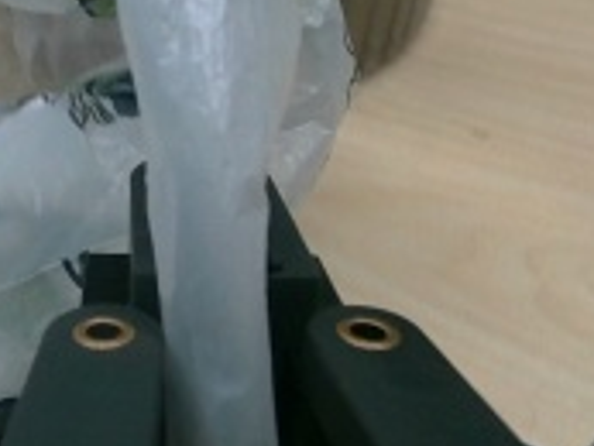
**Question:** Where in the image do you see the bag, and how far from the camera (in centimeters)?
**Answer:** x=211, y=269, 7.4 centimeters

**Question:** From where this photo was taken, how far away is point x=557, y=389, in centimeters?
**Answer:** about 17.1 centimeters

